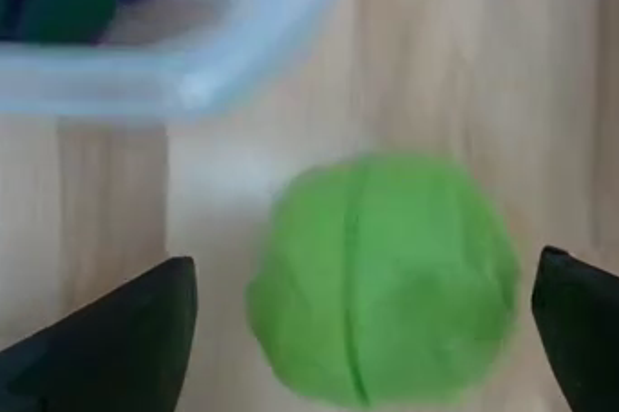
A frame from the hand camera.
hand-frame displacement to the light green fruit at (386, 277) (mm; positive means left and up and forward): [-3, 6, -10]
